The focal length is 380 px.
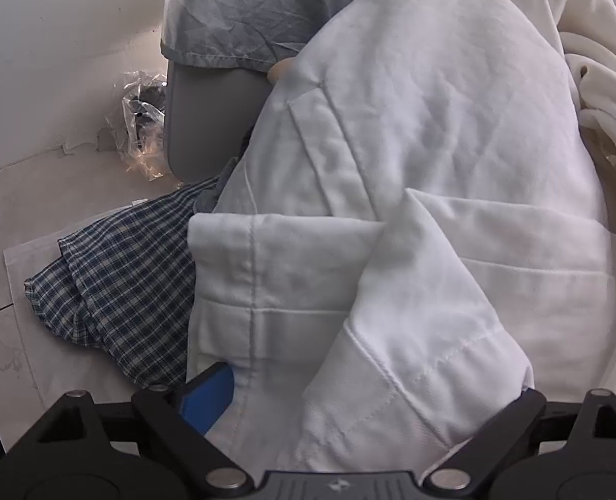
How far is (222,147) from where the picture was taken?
0.334m

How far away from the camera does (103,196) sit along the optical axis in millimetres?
322

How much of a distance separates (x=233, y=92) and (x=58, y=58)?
177 mm

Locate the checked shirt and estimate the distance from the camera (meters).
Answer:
(124, 285), 0.249 meters

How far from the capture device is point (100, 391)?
0.768 feet

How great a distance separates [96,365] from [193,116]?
21.1cm

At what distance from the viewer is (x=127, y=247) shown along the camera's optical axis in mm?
261

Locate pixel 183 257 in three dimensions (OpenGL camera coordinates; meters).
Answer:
(-0.088, -0.004, -0.258)

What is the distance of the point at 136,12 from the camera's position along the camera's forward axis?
0.885ft

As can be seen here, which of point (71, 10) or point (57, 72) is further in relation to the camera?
point (57, 72)

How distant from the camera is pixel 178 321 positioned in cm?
24.5

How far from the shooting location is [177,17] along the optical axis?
0.215m

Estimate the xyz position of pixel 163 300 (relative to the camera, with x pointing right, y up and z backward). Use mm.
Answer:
(-102, -34, -250)

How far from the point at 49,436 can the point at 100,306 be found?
0.612 ft

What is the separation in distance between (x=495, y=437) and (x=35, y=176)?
416 millimetres

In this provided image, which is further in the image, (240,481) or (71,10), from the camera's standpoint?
(71,10)

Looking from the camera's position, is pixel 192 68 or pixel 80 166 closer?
pixel 192 68

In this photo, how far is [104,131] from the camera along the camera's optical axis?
1.131 feet
